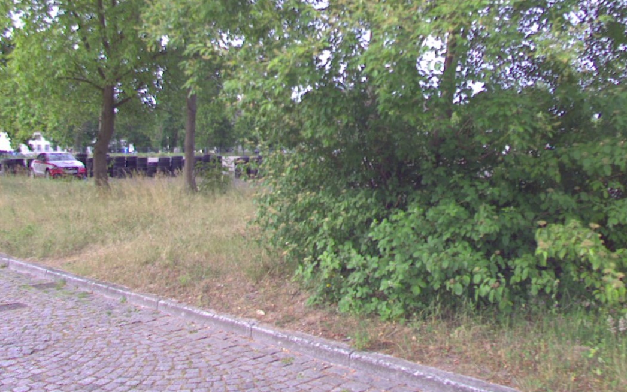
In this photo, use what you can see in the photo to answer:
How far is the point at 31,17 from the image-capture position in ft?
35.8

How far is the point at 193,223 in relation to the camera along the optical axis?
986 cm

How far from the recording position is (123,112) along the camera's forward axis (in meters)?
17.6

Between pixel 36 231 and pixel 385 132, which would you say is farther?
pixel 36 231

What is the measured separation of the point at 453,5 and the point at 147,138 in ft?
59.0

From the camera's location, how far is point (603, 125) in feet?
16.8

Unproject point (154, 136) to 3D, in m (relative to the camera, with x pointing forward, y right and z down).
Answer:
(20.35, -5.37, -1.96)

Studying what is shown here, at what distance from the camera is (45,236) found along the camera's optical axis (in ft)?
30.7

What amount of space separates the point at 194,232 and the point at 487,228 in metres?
5.31

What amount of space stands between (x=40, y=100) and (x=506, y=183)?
10153mm

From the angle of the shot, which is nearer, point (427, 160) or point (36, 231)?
point (427, 160)

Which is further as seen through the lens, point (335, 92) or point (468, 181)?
point (468, 181)

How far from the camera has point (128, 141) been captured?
20752mm

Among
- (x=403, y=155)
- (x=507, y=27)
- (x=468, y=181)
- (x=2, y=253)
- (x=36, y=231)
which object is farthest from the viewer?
(x=36, y=231)

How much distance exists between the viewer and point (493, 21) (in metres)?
3.93

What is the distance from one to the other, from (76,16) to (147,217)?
4122 mm

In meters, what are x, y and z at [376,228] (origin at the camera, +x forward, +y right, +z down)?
(5.72, 0.61, 0.29)

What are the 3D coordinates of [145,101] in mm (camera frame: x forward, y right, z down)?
(16762, -4687, -2576)

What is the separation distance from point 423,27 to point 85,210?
9.46 metres

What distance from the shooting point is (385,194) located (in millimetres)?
5791

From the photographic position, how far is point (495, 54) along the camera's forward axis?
164 inches

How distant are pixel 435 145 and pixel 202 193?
26.4 feet

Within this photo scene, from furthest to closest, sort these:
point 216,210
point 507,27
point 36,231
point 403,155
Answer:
point 216,210 → point 36,231 → point 403,155 → point 507,27
